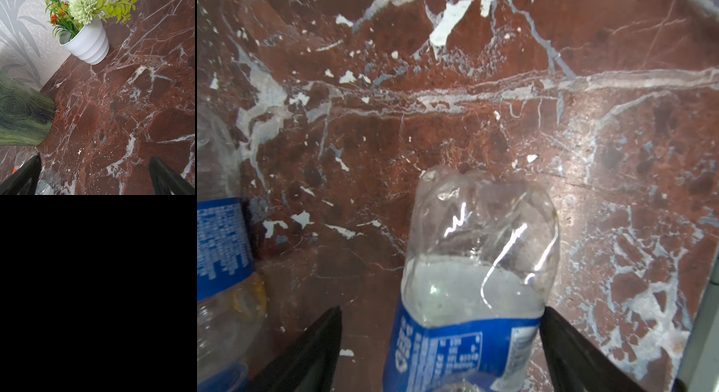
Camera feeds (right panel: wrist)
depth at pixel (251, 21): 11.8 cm
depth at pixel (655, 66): 11.1 cm
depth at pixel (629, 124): 11.4 cm
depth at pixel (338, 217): 12.6 cm
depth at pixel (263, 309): 12.4 cm
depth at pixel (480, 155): 11.9 cm
